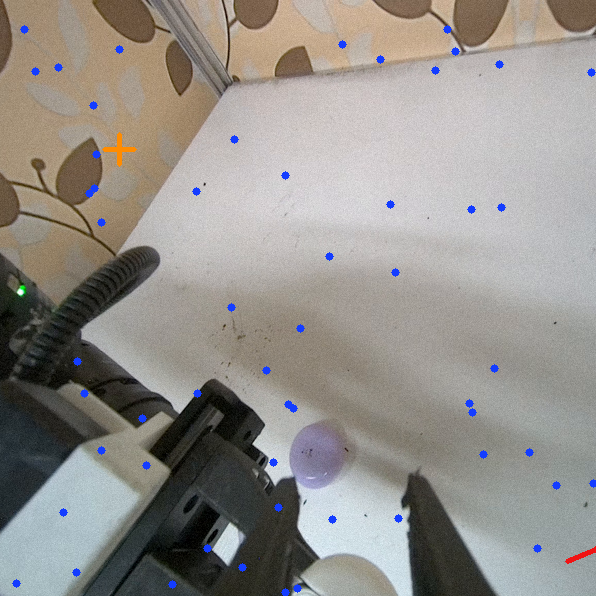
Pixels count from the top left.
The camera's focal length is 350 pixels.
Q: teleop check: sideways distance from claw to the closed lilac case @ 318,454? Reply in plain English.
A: 2.4 cm left to line up with the closed lilac case @ 318,454.
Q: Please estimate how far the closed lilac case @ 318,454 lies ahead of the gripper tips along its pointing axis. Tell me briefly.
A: Around 14.3 cm forward.
